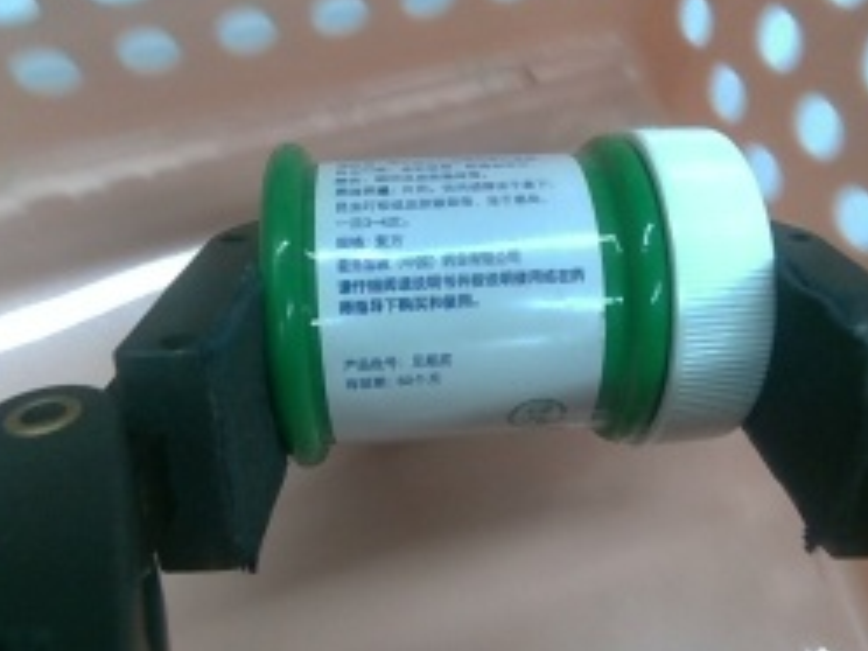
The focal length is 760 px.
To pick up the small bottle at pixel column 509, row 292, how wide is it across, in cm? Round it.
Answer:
3 cm
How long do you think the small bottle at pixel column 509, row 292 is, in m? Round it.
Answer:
0.06 m
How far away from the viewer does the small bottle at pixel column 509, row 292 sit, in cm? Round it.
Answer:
9 cm
